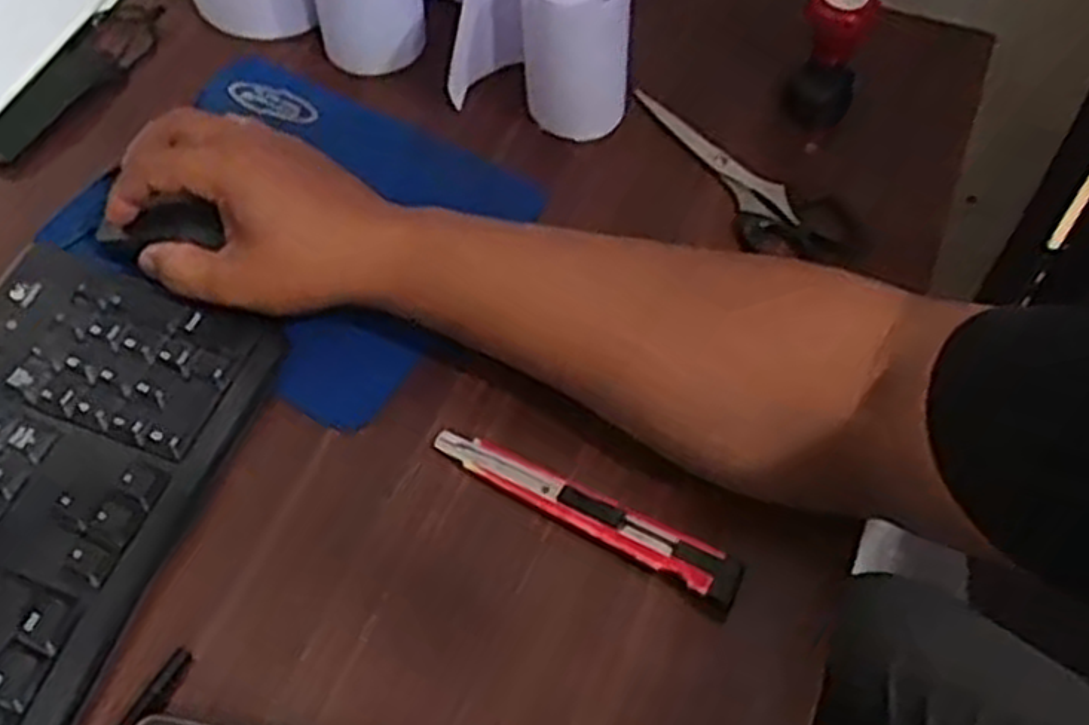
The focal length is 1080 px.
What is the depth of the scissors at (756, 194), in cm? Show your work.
Edge pixels: (634, 98), (858, 227)
Real size across the line of sight ≈ 13.7 cm
Size in the image = √((858 − 634)² + (227 − 98)²) = 258 px
Distance from the camera = focal length × real size / size in the image = 1080 × 13.7 / 258 = 57.3 cm
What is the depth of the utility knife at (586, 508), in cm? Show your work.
Edge pixels: (444, 430), (737, 591)
Real size across the line of sight ≈ 14.4 cm
Size in the image = √((737 − 444)² + (591 − 430)²) = 334 px
Distance from the camera = focal length × real size / size in the image = 1080 × 14.4 / 334 = 46.6 cm
